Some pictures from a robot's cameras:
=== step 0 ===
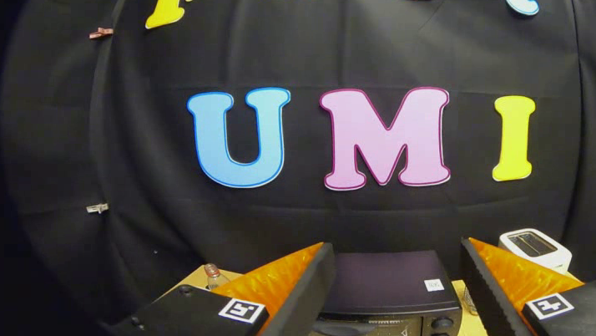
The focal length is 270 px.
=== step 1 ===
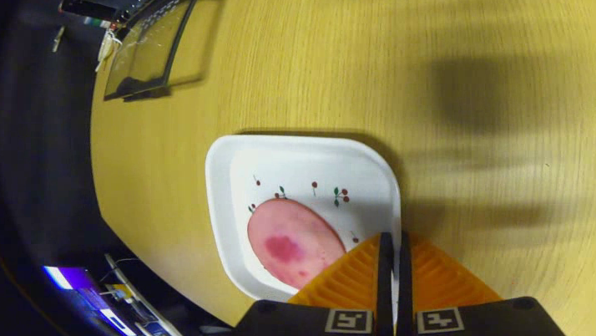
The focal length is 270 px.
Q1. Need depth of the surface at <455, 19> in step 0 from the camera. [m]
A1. 0.580

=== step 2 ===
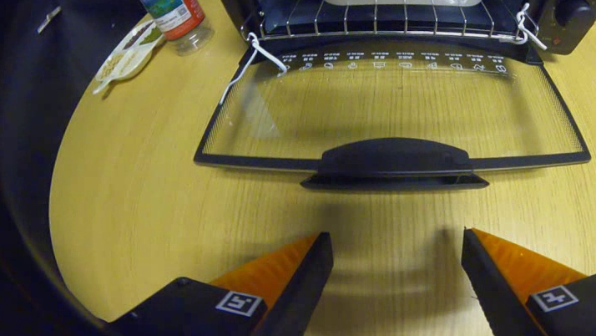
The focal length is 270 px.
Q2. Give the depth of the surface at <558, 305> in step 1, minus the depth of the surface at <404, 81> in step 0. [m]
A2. -0.523

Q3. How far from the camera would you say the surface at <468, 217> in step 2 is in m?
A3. 0.158

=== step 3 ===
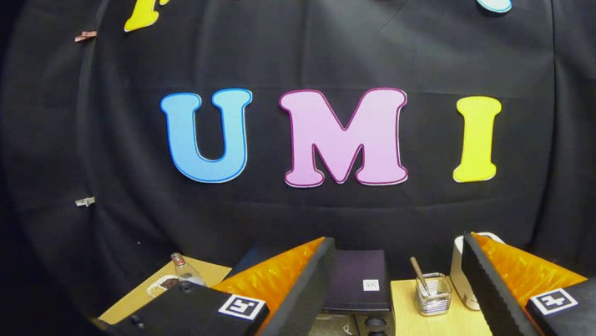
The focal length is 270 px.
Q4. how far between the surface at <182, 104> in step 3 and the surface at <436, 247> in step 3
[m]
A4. 0.959

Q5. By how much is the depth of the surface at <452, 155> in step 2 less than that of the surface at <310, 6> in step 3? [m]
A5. 0.517

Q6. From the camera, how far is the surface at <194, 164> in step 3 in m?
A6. 0.840

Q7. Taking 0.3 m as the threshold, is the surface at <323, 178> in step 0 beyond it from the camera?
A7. Yes.

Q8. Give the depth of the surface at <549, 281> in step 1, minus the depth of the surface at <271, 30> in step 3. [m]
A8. -0.586

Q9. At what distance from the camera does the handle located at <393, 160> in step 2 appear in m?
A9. 0.151

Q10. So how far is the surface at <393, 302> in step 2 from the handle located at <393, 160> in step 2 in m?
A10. 0.107

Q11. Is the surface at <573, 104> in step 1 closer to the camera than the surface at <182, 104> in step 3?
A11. Yes.

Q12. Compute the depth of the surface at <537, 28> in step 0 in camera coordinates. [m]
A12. 0.521

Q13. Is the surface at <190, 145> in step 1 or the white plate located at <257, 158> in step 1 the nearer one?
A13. white plate located at <257, 158> in step 1

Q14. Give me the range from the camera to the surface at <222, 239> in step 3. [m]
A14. 0.890

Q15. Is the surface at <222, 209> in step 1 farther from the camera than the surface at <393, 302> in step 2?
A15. Yes.

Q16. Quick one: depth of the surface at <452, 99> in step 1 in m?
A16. 0.139

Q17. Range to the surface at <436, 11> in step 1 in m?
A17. 0.133

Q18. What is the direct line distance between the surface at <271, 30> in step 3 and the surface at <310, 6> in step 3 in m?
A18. 0.138

